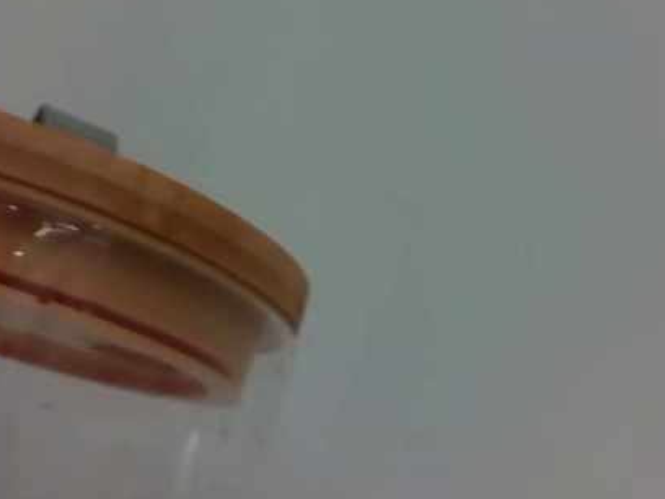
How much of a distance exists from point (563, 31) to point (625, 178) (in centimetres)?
7.1

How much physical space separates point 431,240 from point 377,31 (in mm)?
101

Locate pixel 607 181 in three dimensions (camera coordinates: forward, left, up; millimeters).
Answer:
(387, -108, 27)

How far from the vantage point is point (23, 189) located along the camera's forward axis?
0.655ft

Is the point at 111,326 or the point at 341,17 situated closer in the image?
the point at 111,326

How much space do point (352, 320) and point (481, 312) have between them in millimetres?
50

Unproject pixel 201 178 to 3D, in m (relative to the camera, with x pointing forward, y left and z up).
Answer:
(0.418, 0.056, 0.030)

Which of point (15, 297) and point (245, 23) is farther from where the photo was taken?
point (245, 23)

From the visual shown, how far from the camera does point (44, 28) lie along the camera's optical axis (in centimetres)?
45.6

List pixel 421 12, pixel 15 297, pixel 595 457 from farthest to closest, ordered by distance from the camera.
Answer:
pixel 421 12, pixel 595 457, pixel 15 297

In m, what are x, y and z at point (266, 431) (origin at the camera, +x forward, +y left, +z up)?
(0.373, 0.025, -0.068)

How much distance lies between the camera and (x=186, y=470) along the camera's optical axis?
1.200ft

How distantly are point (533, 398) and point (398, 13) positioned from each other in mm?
176

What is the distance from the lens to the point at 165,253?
21.1 cm

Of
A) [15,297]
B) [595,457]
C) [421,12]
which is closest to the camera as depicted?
[15,297]

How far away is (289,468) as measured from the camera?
36.9 cm

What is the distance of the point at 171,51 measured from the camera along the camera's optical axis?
1.448 ft

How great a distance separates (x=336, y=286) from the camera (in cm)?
39.0

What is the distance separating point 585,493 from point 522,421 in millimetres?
32

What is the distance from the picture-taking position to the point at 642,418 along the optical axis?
35.4 centimetres

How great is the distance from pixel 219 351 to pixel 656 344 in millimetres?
192

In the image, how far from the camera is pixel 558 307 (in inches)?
14.68

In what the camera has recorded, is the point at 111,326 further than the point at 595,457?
No
